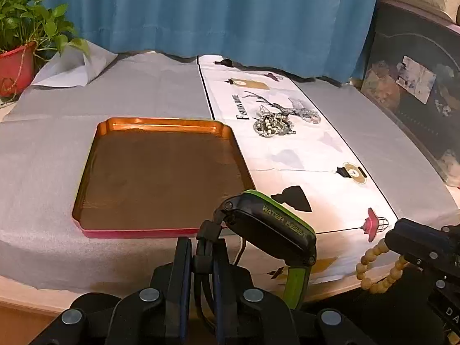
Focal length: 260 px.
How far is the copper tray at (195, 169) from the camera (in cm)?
40.0
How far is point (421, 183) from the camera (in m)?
0.472
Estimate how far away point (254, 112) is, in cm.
57.5
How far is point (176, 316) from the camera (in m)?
0.070
